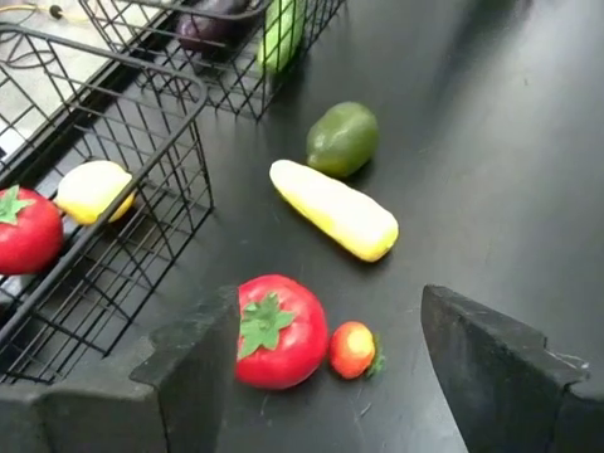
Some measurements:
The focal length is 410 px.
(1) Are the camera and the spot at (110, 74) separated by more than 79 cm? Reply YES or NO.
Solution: NO
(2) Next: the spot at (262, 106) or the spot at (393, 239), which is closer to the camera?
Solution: the spot at (393, 239)
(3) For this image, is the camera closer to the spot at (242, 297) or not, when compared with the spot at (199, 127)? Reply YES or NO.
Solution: YES
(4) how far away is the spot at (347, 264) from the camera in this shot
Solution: 31.9 cm
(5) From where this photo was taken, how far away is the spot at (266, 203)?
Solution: 35.8 cm
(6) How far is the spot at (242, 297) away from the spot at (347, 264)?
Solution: 10.3 cm
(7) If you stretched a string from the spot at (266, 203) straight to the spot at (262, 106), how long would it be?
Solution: 11.9 cm
